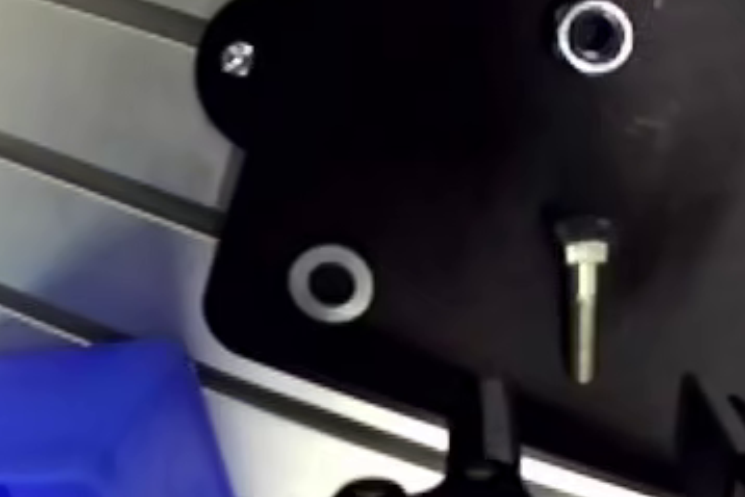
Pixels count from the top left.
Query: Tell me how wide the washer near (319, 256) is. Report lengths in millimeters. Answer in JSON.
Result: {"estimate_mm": 24}
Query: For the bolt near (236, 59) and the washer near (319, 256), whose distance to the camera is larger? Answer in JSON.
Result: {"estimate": "washer"}
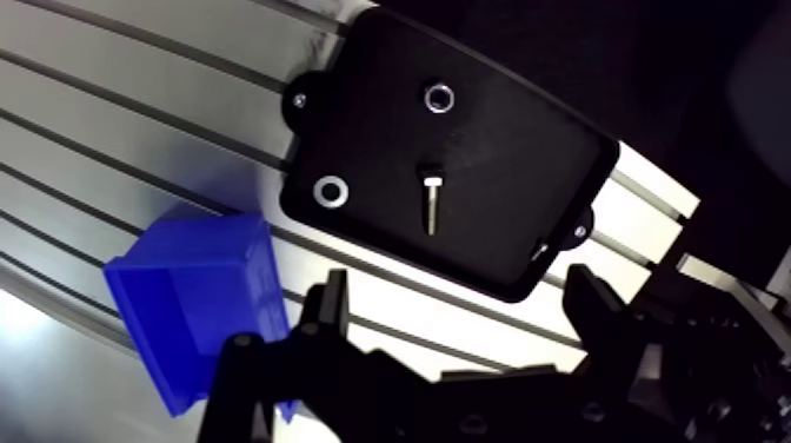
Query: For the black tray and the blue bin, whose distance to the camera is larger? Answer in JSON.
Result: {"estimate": "blue bin"}
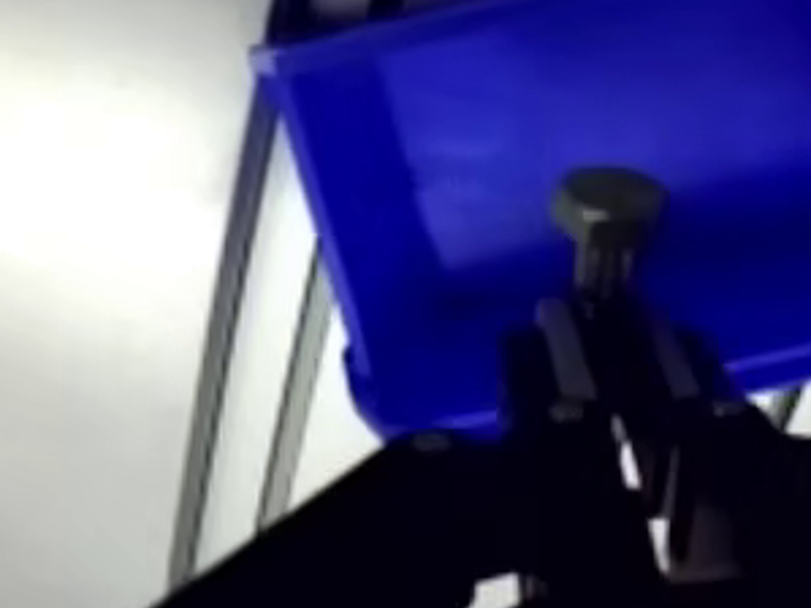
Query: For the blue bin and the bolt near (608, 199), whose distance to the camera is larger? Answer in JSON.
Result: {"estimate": "blue bin"}
